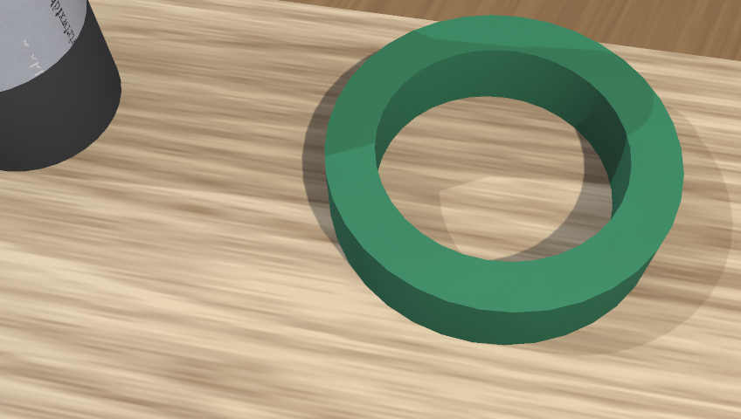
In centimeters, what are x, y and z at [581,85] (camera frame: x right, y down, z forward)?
(6.7, -3.9, 26.6)

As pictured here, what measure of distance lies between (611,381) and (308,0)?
488 millimetres

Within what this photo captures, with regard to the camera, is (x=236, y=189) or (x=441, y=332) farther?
(x=236, y=189)

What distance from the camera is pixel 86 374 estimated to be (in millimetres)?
241

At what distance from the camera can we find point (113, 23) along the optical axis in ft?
1.015

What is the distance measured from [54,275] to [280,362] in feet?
0.252

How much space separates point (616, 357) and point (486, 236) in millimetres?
53

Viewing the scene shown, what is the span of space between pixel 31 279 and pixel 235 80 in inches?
3.76

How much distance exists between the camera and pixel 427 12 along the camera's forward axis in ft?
2.138

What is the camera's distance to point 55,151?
27.3 cm

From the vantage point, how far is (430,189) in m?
0.271

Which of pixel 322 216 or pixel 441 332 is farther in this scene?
pixel 322 216

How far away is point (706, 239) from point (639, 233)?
1.54 inches

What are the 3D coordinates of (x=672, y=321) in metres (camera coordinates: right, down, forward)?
(0.089, 0.033, 0.247)

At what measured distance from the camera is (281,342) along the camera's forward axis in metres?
0.245

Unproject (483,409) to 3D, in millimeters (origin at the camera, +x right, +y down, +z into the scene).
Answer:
(32, 56, 234)

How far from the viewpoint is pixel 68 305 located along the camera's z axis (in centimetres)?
25.2

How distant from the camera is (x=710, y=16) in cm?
64.5

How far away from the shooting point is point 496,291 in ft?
0.743
